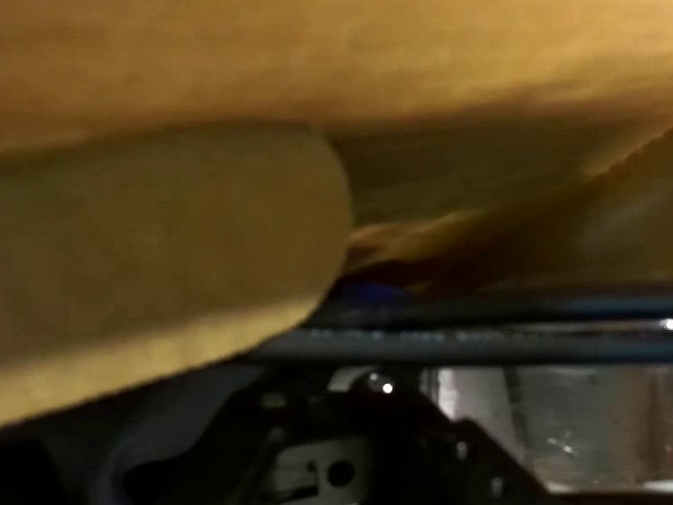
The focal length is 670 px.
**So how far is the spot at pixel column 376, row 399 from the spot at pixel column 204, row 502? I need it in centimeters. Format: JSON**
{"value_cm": 3.7}

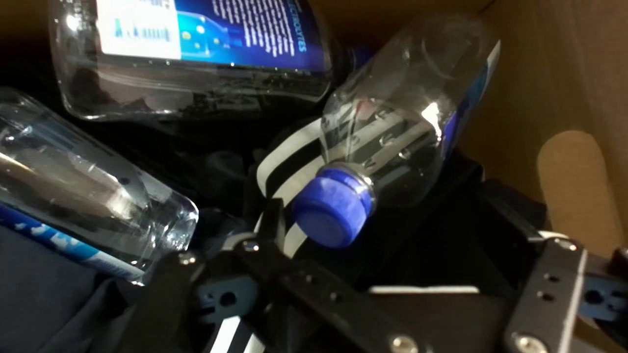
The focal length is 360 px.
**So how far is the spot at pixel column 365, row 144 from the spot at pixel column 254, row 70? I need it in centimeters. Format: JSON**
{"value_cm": 6.4}

